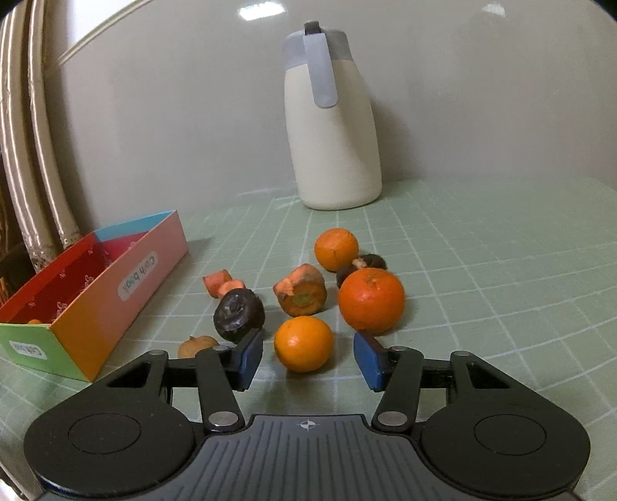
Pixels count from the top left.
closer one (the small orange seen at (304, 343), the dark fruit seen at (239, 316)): small orange
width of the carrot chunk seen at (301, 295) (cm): 3.6
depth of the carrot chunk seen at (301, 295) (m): 0.192
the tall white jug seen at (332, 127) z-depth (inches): 13.2
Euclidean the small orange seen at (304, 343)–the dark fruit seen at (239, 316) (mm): 54
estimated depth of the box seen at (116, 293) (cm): 21.2
